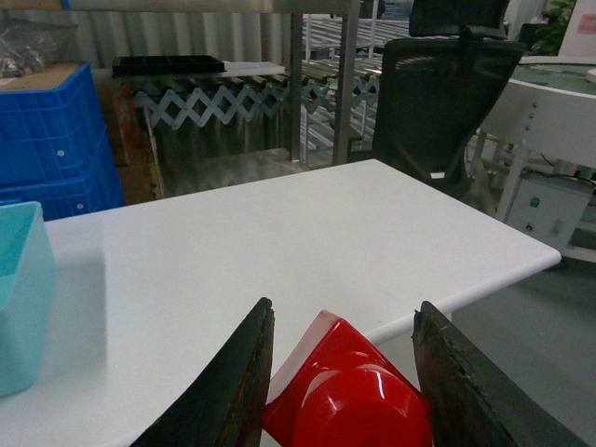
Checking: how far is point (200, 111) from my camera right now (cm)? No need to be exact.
Maybe 168 cm.
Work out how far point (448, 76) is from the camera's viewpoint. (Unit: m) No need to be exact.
Roughly 1.17 m.
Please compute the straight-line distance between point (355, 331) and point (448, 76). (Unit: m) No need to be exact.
About 1.27 m, straight-line.
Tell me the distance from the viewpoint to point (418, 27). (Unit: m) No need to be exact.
About 1.14 m from the camera.
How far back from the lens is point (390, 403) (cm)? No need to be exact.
That's 7 cm.
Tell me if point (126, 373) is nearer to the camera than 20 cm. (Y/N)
N
